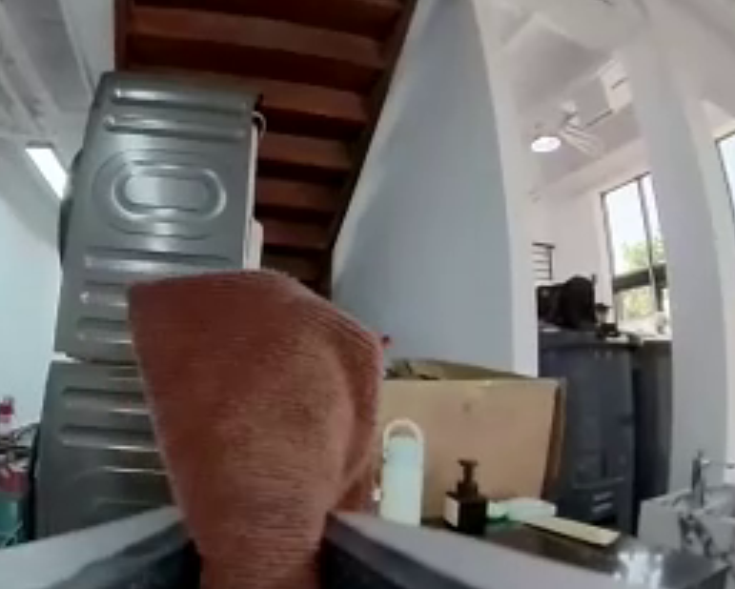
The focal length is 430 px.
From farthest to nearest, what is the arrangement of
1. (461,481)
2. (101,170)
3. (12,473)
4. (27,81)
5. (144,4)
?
(27,81), (144,4), (12,473), (101,170), (461,481)

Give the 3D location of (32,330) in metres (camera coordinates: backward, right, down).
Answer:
(-3.384, -3.236, 0.359)

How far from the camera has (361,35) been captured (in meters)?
1.900

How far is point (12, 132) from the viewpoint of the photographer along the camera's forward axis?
6.960 feet

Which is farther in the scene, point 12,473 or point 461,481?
point 12,473

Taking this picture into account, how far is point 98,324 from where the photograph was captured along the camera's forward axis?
36.49 inches

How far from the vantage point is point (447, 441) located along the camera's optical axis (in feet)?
3.133

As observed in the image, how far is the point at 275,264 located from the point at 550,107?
2.188 m

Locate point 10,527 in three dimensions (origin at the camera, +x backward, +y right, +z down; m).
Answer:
(-1.169, -1.329, 0.932)

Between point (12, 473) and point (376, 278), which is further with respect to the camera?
point (376, 278)

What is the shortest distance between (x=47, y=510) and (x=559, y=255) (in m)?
3.999

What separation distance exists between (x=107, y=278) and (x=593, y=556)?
1.194 meters

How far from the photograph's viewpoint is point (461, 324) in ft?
5.254

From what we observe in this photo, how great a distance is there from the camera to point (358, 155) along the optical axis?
2.258 metres

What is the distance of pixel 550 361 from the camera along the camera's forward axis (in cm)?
154.6

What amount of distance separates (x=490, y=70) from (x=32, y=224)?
13.183 feet

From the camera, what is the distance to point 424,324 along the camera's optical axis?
6.069ft

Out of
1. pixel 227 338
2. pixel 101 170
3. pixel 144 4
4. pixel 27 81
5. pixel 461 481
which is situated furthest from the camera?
pixel 27 81

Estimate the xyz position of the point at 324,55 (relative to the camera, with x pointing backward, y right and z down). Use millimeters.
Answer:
(-1822, -158, -1087)

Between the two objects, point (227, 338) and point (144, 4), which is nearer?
point (227, 338)

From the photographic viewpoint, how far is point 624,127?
9.870 ft

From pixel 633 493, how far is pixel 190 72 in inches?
106.19

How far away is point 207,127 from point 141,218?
13.12 inches
